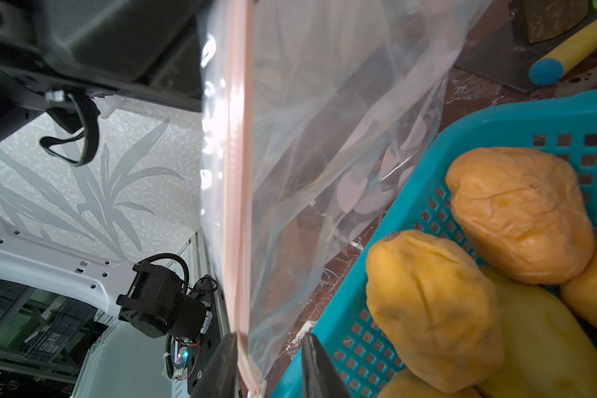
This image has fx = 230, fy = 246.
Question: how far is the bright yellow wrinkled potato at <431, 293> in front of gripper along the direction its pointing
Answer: 2.6 cm

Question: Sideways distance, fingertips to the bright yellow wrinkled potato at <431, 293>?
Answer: 8.2 cm right

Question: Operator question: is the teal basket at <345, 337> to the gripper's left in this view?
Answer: no

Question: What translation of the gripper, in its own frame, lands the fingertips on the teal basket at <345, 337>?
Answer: 5.4 cm right, 6.0 cm down, 4.7 cm forward

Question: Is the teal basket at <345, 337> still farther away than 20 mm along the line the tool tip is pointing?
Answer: yes

